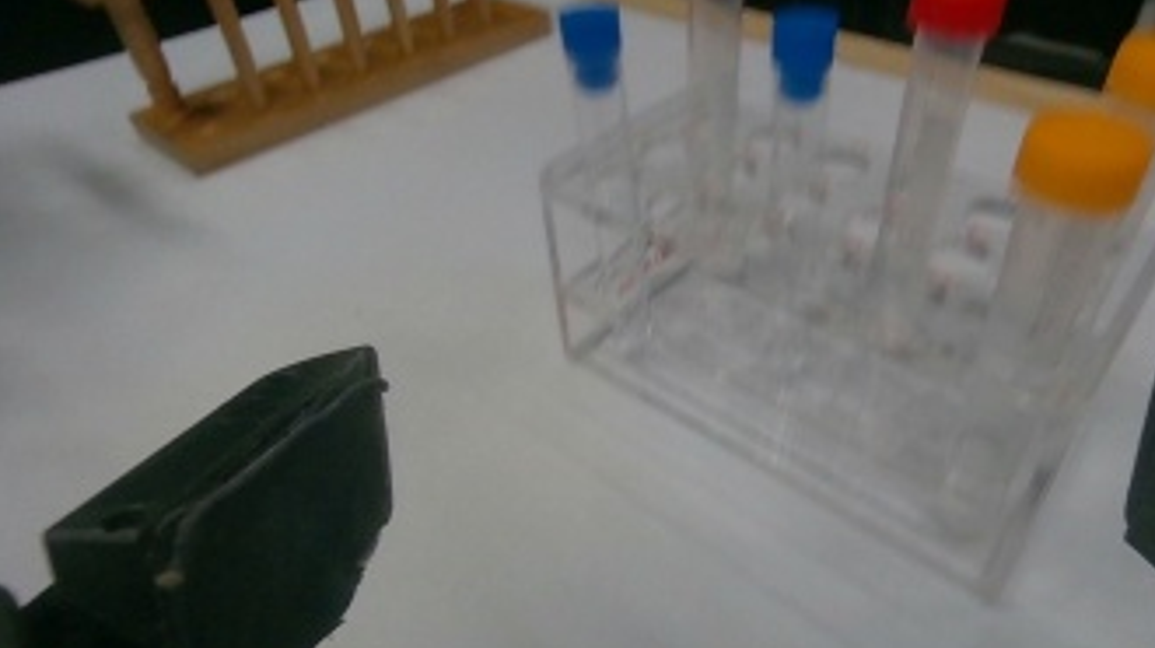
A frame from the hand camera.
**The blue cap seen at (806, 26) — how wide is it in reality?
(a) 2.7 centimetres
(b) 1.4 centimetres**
b

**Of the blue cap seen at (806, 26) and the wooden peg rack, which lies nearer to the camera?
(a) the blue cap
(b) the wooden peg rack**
a

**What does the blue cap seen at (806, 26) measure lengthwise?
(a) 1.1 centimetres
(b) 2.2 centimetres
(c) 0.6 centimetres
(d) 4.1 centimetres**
b

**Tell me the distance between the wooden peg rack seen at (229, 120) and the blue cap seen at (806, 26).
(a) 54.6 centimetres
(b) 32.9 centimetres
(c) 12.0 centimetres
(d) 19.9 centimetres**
b

